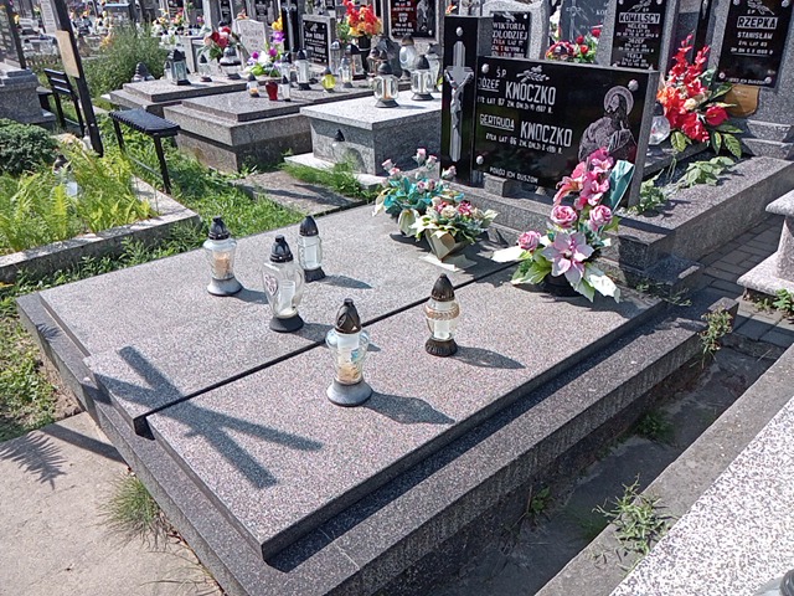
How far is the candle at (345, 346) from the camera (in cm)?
180.1
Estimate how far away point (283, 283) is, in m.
2.132
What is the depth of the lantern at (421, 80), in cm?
529.0
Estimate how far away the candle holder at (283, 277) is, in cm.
219.2
